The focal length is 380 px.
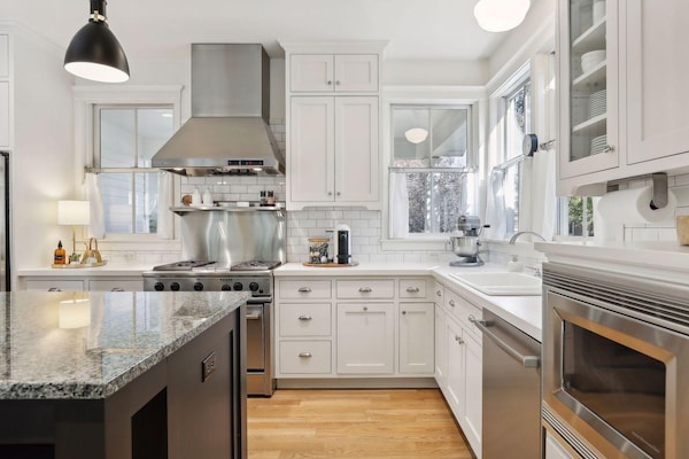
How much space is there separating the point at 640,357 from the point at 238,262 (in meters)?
3.19

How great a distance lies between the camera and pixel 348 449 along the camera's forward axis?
2211mm

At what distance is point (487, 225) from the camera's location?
313 centimetres

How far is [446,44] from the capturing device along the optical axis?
328 cm

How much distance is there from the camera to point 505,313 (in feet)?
5.01

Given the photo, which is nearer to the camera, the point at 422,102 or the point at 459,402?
the point at 459,402

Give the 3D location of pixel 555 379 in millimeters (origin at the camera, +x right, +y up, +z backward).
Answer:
(616, -438, -1095)

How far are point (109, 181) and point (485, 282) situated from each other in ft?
11.7

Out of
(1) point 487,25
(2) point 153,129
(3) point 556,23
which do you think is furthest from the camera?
(2) point 153,129

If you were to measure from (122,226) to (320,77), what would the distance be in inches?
94.4

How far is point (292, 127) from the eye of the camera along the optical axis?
3.28 meters

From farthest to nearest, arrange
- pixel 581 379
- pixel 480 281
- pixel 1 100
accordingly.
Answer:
pixel 1 100
pixel 480 281
pixel 581 379

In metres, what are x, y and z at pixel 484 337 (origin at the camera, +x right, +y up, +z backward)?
(0.65, -0.51, -1.75)

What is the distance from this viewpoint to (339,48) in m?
3.25

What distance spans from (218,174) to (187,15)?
1.29m

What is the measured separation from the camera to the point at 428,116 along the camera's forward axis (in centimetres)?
366

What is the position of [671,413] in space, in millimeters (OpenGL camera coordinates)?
(596, -336, -681)

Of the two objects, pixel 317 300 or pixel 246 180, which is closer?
pixel 317 300

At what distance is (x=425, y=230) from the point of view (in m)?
3.65

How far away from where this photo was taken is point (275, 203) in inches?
136

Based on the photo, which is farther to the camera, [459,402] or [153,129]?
[153,129]

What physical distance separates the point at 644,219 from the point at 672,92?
42cm

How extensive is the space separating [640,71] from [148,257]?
3821 mm
